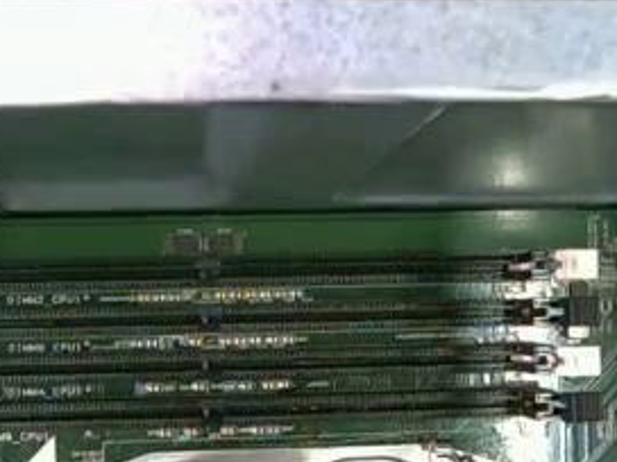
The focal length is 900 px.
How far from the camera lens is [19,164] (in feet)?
0.519

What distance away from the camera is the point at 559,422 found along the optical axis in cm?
20.8

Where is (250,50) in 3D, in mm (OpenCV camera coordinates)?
(-4, -11, 55)

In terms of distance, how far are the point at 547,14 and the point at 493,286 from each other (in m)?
0.154

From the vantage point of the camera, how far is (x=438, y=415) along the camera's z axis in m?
0.203

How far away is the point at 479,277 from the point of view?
0.677ft

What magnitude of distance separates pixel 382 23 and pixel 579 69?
0.041 feet

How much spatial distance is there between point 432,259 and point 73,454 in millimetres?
91

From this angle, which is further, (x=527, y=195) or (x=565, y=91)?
(x=527, y=195)

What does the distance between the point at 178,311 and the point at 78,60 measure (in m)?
0.148

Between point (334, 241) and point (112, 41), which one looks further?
point (334, 241)

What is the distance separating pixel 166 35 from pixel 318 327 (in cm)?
15.1

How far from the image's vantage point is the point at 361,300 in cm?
20.3

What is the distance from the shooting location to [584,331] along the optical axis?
19.4cm

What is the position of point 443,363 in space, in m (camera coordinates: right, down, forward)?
(0.030, 0.030, 0.204)

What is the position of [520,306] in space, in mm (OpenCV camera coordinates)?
(47, 17, 205)

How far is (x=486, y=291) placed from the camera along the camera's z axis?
20.6 cm

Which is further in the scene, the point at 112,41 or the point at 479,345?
the point at 479,345

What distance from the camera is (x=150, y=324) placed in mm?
197

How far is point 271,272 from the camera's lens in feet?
0.661
